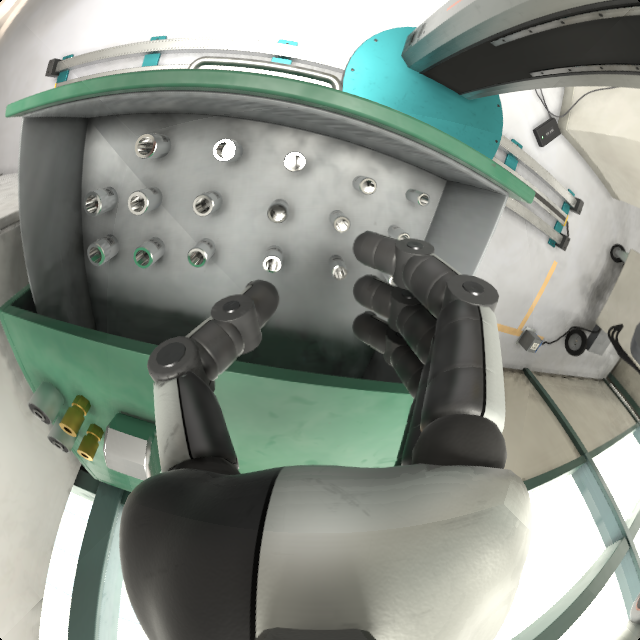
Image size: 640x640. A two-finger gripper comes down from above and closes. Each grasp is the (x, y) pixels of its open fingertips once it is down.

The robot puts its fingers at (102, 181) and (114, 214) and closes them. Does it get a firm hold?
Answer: Yes

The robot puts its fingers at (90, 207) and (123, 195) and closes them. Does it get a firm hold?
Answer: No

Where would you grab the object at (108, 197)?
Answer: [[100, 182], [108, 218]]

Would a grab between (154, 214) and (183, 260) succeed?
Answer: No

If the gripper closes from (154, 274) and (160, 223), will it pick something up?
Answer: Yes

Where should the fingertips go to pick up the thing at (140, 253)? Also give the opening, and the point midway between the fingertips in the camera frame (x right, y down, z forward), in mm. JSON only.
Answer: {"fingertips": [[142, 233], [163, 265]], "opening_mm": 49, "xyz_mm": [-202, -85, 279]}

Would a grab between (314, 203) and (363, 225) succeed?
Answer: Yes

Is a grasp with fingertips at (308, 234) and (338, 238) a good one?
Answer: No

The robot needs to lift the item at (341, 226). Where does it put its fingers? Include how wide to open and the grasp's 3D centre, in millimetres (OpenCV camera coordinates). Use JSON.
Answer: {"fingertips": [[323, 228], [352, 208]], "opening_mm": 39, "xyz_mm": [19, -111, 283]}

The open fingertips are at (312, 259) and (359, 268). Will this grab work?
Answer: Yes

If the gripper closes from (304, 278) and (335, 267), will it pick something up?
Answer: No

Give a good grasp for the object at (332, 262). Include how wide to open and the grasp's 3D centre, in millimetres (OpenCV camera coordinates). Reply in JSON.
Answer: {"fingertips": [[320, 269], [352, 257]], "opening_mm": 39, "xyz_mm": [19, -66, 313]}

